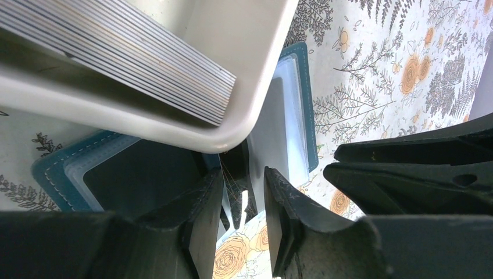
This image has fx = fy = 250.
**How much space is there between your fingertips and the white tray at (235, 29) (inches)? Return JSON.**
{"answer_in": 3.3}

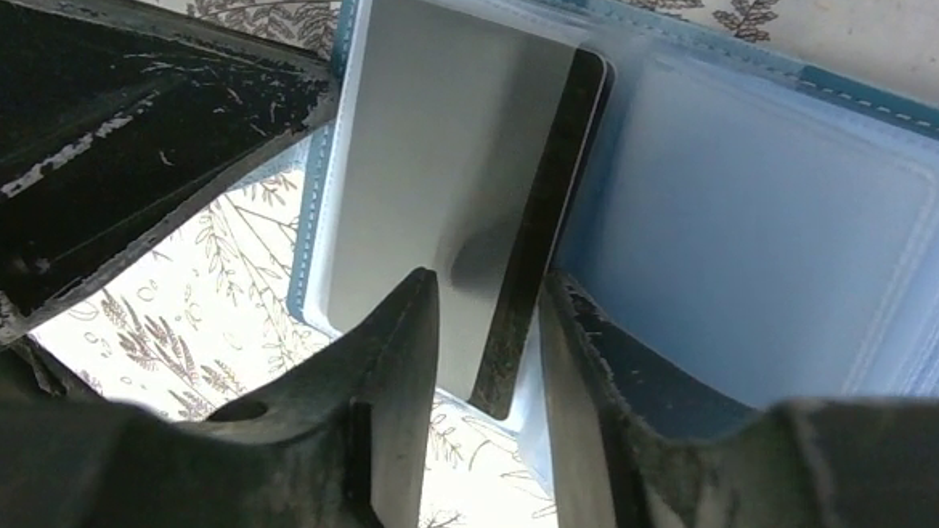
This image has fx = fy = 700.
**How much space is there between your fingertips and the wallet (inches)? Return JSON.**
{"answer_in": 2.7}

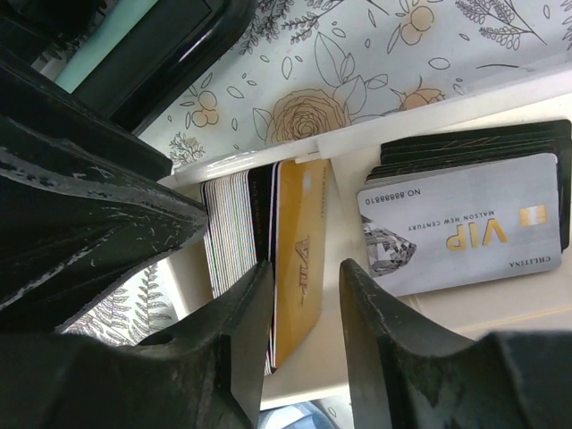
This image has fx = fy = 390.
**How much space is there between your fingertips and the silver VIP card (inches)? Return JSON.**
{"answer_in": 3.0}

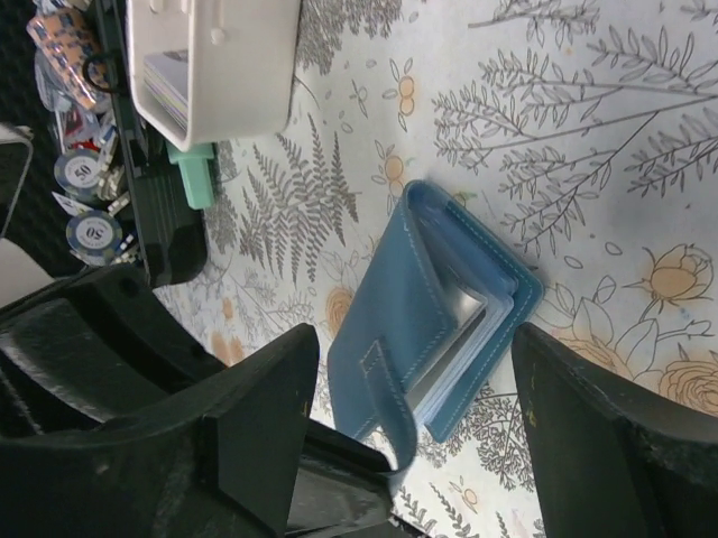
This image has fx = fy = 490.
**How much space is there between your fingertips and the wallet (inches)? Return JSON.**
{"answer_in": 1.1}

